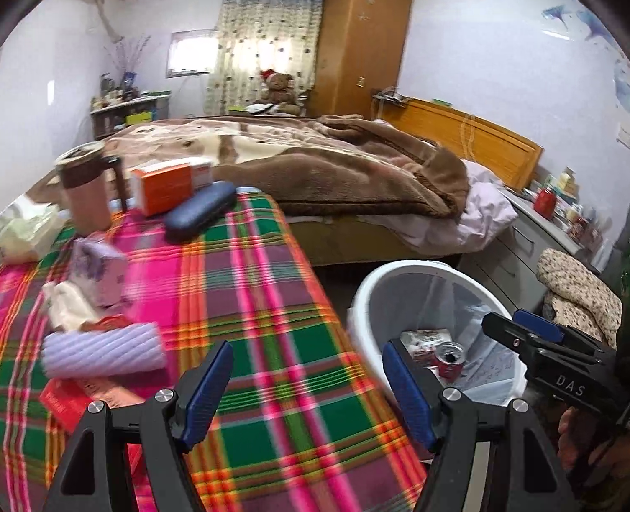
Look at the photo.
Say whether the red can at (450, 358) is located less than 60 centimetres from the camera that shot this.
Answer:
yes
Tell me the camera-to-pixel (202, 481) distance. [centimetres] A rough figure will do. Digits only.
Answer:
11
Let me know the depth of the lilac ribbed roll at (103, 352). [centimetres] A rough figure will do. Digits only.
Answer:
13
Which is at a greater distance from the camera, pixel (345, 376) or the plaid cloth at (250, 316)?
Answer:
plaid cloth at (250, 316)
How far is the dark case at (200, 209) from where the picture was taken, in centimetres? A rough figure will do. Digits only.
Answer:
33
